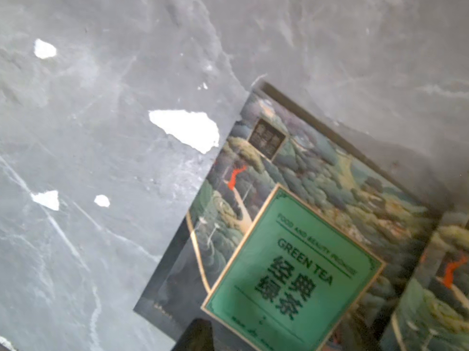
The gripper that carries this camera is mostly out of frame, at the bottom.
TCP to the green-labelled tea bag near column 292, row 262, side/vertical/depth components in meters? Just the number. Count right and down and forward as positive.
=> [0.006, -0.016, 0.012]
